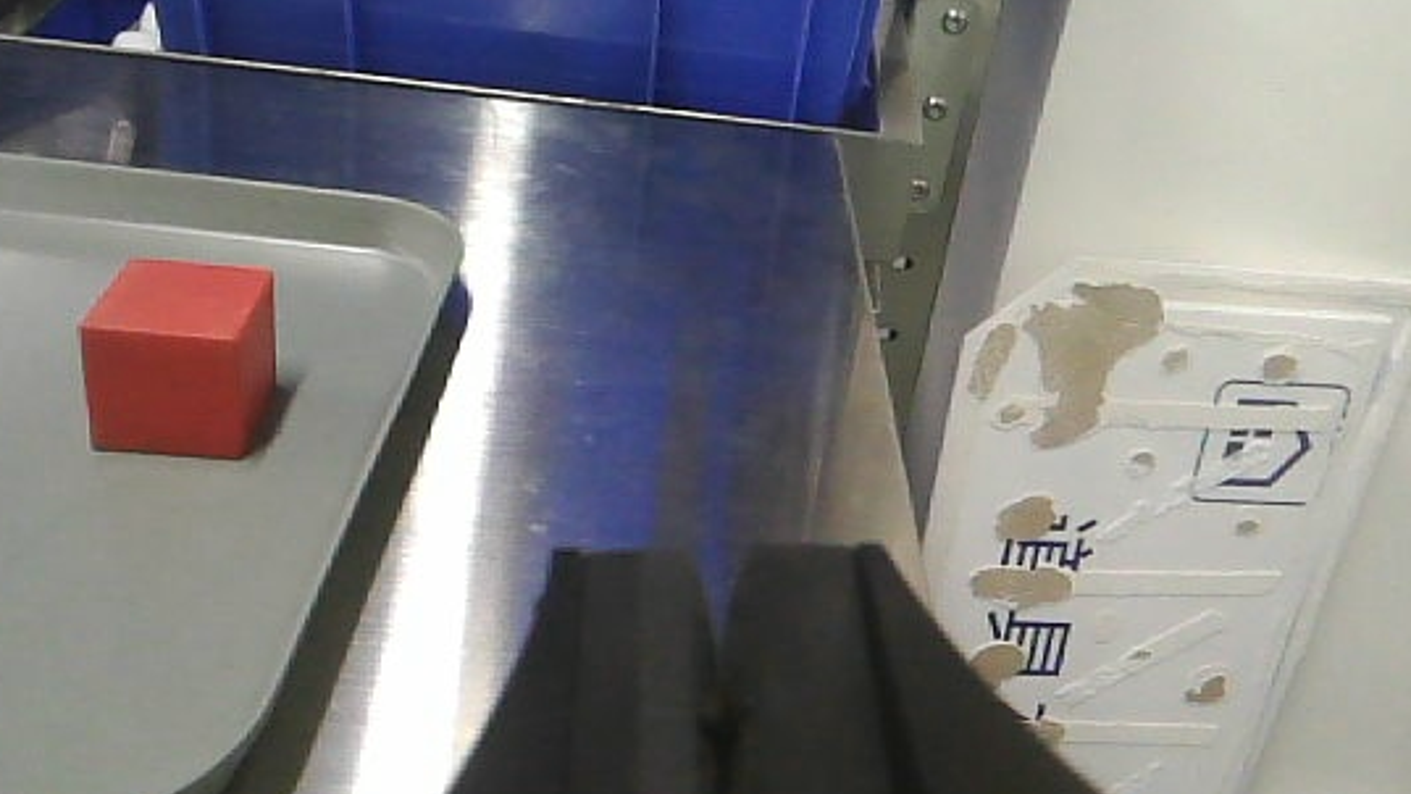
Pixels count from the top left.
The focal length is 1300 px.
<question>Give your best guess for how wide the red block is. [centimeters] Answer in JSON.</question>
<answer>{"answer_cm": 4.4}</answer>
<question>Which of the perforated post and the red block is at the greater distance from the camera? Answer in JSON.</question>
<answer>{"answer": "perforated post"}</answer>
